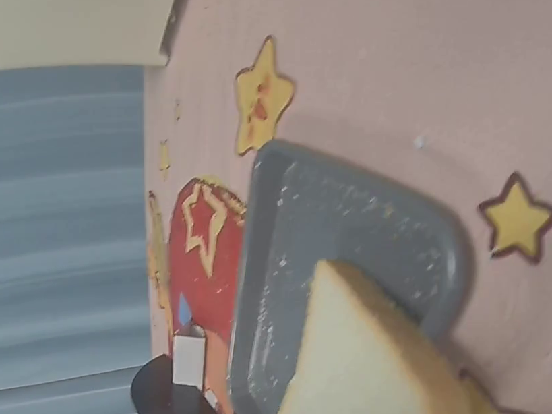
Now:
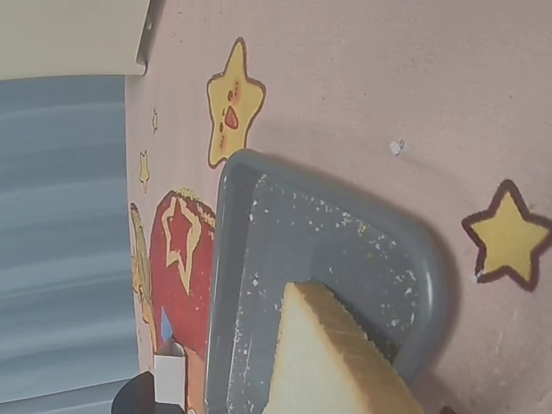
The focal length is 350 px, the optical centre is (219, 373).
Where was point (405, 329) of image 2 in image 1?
[427, 300]
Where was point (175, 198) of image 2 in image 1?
[198, 185]
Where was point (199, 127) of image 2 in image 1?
[225, 118]
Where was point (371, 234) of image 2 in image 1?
[396, 218]
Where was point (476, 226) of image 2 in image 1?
[490, 210]
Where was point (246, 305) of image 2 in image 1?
[272, 284]
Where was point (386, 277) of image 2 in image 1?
[410, 254]
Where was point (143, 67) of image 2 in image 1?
[166, 58]
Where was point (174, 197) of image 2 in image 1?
[197, 184]
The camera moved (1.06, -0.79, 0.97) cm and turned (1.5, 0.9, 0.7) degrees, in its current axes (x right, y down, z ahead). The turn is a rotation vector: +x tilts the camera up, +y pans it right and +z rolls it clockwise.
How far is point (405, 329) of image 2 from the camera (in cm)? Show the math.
In image 1: (427, 300)
Lens distortion: too large to triangulate
Depth by eye ≈ 7.8 cm
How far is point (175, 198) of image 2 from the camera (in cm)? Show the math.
In image 1: (198, 185)
Lens distortion: too large to triangulate
Depth by eye ≈ 23.5 cm
